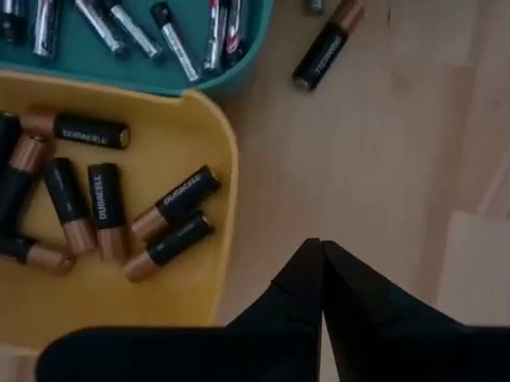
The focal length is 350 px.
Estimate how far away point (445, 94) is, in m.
0.189
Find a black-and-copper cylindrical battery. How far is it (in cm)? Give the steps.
Location: (58, 171)
Edge pixels: (53, 160), (87, 251)
Size in pixels = sqrt((87 - 53)^2 + (251 - 160)^2) = 97 px
True size ≈ 4.9 cm
Depth = focal length * true size / size in pixels = 350 * 4.9 / 97 = 17.7 cm
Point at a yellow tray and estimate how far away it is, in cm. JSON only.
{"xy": [26, 297], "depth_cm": 15.9}
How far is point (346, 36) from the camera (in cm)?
18.3
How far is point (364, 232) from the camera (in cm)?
18.9
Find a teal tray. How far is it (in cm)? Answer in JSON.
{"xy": [85, 63], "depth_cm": 17.9}
